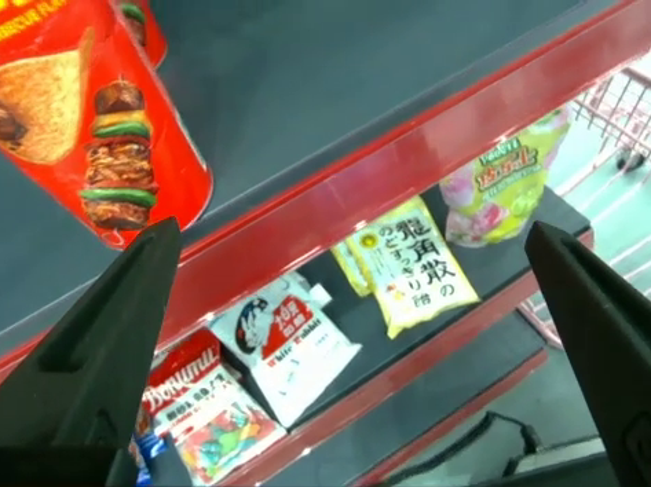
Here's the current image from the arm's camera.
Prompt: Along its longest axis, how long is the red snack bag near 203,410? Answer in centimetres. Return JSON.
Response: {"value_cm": 15.8}

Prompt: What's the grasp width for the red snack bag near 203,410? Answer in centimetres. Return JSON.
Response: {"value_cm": 9.7}

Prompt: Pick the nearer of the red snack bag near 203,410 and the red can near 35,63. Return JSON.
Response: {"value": "red can"}

